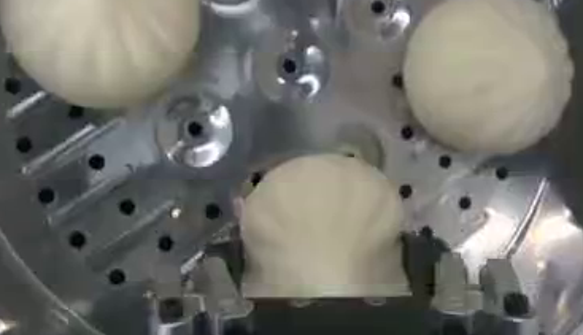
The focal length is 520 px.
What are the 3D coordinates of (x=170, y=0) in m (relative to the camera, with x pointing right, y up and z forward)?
(-0.044, 0.061, 0.186)

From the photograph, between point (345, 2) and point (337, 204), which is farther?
point (345, 2)

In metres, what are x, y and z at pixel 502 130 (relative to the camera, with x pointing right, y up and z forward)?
(0.088, 0.015, 0.214)

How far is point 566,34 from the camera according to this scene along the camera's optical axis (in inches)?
8.95

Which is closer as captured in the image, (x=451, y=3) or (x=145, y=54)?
(x=145, y=54)

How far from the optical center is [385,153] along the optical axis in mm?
242

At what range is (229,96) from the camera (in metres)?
0.23

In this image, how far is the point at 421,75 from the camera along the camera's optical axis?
0.732 ft

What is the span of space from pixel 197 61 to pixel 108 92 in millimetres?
49

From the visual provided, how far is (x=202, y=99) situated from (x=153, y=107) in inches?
0.84

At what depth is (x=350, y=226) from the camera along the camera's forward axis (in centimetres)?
18.2

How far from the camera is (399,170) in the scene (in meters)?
0.24

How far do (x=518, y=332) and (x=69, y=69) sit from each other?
16.2 centimetres

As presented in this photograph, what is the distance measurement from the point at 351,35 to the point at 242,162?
0.08 m

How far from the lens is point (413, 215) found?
0.813 ft

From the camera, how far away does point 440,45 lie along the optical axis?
0.704 feet

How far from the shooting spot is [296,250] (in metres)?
0.18

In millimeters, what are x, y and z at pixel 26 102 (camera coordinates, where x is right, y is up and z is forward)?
(-111, 27, 215)

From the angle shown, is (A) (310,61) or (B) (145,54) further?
(A) (310,61)

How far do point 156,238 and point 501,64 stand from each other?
162 millimetres

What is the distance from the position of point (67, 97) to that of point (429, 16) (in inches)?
6.02
